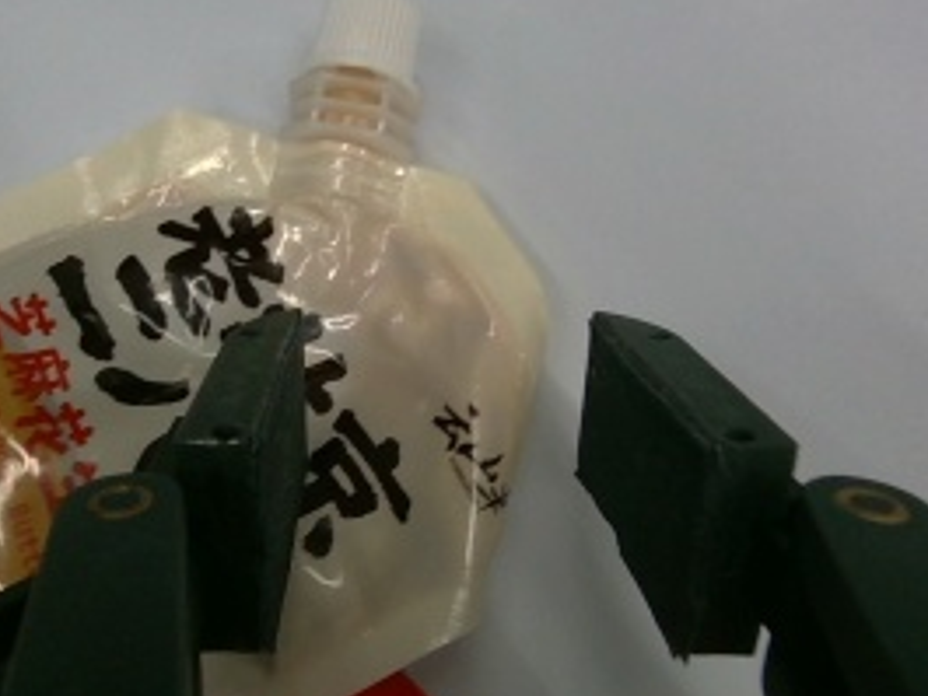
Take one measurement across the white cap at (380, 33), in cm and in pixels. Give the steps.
Real size ≈ 1.6 cm
Opposite edges: (324, 21), (416, 42)
Size in the image = sqrt((416 - 324)^2 + (42 - 21)^2) = 94 px
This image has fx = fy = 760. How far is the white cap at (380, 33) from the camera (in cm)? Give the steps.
Distance = focal length * real size / size in the image = 760 * 1.6 / 94 = 12.9 cm
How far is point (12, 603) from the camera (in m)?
0.063
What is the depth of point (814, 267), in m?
0.131
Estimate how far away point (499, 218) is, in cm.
13.1
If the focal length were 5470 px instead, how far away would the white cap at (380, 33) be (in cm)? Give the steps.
Distance = focal length * real size / size in the image = 5470 * 1.6 / 94 = 93.1 cm
